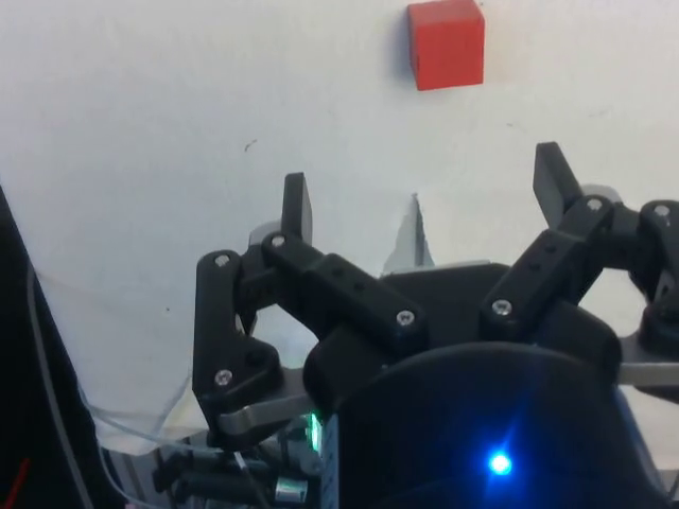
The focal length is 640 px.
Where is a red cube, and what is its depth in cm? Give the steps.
Pixel: (447, 27)
Edge pixels: (411, 46), (483, 41)
Size in pixels = sqrt((483 - 411)^2 + (46 - 41)^2) = 72 px
Real size: about 5.1 cm
Distance from the camera = focal length * real size / size in pixels = 640 * 5.1 / 72 = 45.3 cm
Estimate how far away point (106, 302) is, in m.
0.673
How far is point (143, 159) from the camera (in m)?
0.574
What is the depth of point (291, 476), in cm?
81.4
